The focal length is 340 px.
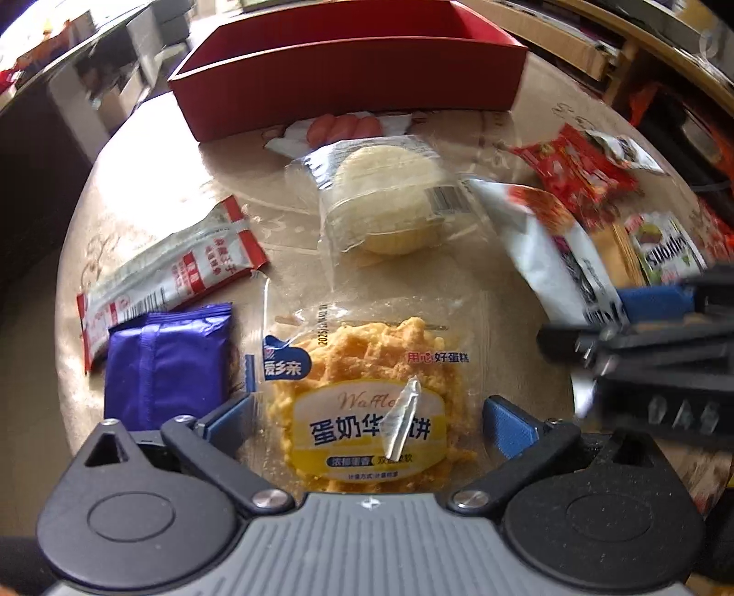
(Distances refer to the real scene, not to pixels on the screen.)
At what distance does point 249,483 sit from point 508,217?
0.145m

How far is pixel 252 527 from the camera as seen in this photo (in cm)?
5.0

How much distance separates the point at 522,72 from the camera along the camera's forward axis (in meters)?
0.206

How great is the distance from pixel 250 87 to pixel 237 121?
0.108 feet

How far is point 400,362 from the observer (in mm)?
123

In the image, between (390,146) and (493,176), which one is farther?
(493,176)

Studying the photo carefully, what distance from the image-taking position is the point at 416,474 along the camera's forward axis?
0.364 feet

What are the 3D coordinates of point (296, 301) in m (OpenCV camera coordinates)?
(-0.038, -0.009, 0.170)

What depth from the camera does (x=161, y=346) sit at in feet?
0.473

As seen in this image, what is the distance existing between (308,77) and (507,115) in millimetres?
171

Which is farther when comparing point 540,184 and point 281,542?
point 540,184

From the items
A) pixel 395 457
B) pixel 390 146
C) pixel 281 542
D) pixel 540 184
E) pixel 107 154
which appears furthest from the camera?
pixel 107 154

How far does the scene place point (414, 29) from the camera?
0.292 m

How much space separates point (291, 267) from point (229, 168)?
110 mm

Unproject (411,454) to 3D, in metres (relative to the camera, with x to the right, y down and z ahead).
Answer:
(0.014, 0.046, 0.109)

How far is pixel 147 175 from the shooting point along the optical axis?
0.223 m

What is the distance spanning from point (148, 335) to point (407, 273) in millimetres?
138

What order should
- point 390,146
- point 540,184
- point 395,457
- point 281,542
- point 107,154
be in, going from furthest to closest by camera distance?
point 107,154 → point 540,184 → point 390,146 → point 395,457 → point 281,542

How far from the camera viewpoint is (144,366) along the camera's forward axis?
0.456 feet

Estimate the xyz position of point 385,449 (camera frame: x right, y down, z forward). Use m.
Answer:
(0.005, 0.043, 0.108)

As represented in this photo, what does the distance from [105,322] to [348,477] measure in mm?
164

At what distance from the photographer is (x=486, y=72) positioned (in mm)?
207

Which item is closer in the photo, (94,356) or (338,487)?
(338,487)
